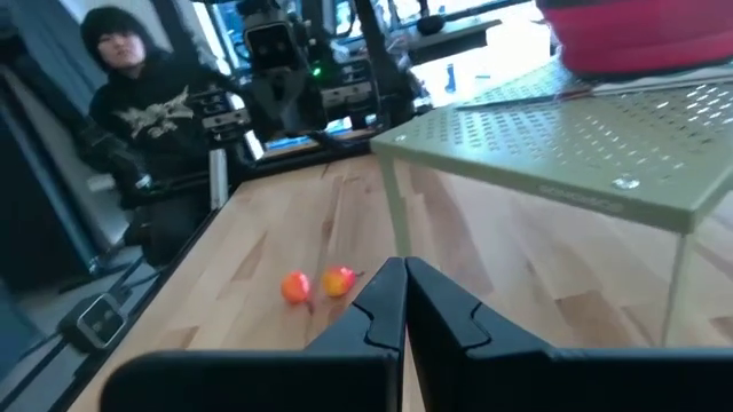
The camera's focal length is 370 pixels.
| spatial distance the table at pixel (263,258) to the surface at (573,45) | 41.8 cm |
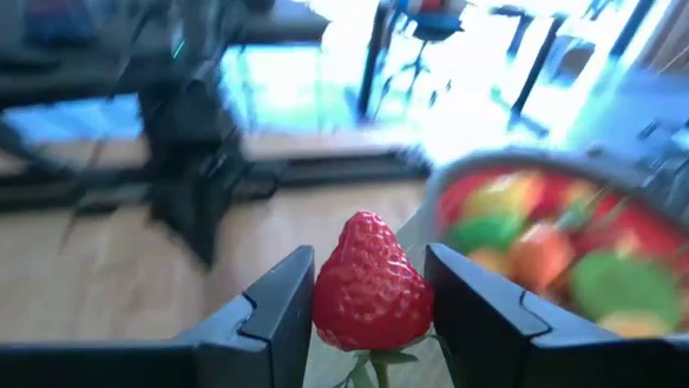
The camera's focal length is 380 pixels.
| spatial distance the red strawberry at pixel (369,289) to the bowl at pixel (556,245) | 16.8 cm |
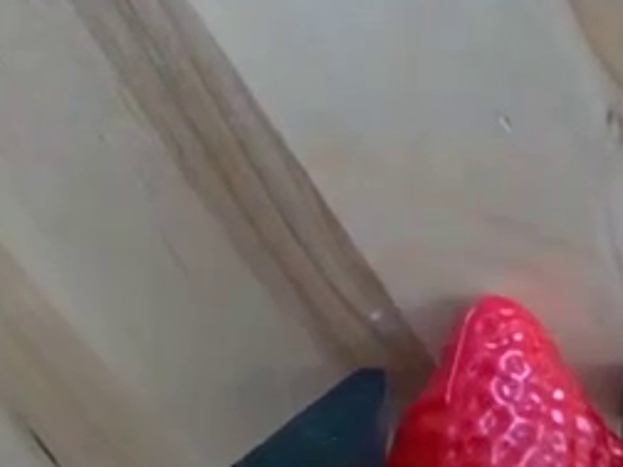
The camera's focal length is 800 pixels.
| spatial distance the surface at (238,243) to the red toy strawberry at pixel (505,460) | 4.4 cm |
